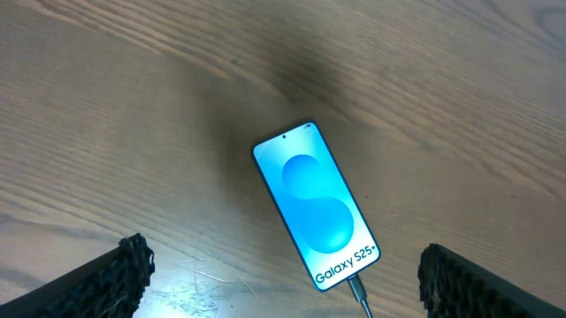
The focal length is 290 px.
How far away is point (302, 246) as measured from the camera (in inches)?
10.88

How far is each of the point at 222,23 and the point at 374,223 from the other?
271 millimetres

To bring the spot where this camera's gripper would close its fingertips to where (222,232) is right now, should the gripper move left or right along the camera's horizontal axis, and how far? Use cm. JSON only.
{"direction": "left", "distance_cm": 5.9}

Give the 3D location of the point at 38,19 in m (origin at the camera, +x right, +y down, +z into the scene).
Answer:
(-0.246, -0.139, 0.283)

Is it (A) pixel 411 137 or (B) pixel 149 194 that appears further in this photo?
(A) pixel 411 137

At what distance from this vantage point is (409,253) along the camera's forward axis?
30.1 centimetres

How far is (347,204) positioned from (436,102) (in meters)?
0.17

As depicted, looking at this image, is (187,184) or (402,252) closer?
(187,184)

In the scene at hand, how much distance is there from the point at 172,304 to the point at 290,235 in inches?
4.83

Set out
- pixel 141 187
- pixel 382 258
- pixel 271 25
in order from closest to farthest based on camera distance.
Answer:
pixel 141 187 → pixel 382 258 → pixel 271 25

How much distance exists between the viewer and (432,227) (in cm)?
31.0

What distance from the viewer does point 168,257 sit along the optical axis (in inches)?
10.35

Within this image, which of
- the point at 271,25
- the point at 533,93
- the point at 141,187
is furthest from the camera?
the point at 533,93

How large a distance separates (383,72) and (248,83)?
0.519ft

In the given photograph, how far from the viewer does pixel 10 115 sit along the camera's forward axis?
10.36 inches

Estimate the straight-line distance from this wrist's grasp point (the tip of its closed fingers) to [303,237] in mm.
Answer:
188

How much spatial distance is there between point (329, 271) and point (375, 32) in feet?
0.92

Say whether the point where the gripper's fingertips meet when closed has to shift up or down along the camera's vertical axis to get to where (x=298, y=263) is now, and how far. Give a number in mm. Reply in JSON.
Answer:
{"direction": "down", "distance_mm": 69}

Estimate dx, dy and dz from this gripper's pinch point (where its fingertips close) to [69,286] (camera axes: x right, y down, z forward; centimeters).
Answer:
(-4.9, -0.4, -3.0)

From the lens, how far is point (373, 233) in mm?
298

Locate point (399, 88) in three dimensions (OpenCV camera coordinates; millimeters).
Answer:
(133, -83, 336)

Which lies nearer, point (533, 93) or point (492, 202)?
point (492, 202)

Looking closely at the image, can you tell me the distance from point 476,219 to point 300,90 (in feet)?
0.80

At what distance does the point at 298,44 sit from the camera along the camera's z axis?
0.33 metres

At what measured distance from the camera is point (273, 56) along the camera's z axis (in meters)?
0.32

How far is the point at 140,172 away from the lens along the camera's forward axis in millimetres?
272

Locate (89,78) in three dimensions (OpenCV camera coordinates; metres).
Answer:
(-0.193, -0.080, 0.281)
